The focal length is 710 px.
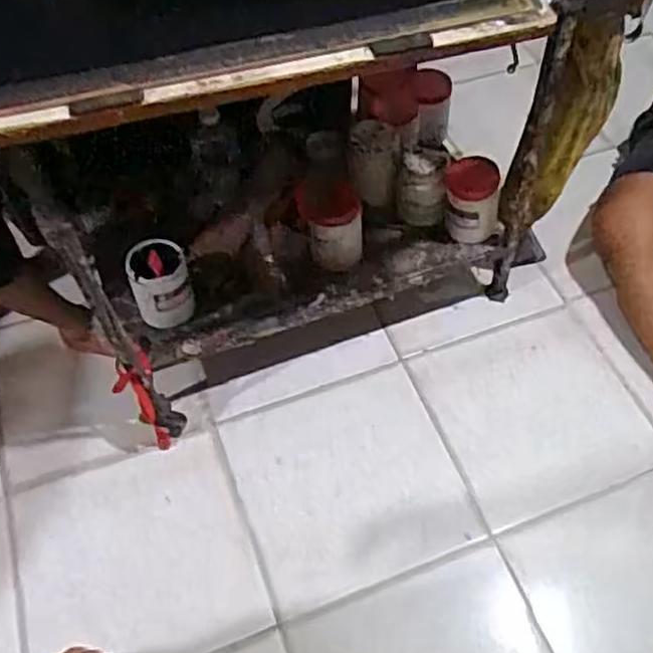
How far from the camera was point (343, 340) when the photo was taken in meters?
1.539

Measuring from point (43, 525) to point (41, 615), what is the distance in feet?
0.521

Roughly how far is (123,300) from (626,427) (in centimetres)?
102.4

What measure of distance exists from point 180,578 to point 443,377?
0.643 m

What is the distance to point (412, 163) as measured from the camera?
139.2 centimetres

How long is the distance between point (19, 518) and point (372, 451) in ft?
2.196

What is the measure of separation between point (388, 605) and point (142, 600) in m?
0.430

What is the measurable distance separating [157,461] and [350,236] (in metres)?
0.574

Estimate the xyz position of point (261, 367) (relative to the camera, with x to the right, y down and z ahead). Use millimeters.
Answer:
(-136, 86, 1509)

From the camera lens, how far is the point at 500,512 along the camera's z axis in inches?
51.73

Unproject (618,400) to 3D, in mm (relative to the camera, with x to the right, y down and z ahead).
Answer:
(599, 152, 1439)

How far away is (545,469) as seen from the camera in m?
1.355

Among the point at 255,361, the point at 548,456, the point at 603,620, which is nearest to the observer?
the point at 603,620

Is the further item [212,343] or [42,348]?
[42,348]

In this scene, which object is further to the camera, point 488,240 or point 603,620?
point 488,240

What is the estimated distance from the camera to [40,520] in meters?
1.347

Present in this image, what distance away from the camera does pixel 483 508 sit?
1320 millimetres

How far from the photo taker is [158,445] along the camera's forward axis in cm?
139.7

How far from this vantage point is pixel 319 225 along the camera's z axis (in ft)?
4.549

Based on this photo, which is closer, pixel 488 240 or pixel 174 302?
pixel 174 302

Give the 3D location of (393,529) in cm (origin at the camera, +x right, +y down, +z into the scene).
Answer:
(12.2, 37.1, 130.2)

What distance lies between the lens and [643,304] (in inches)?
59.18

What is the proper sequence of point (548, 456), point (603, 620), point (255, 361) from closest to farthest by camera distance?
1. point (603, 620)
2. point (548, 456)
3. point (255, 361)
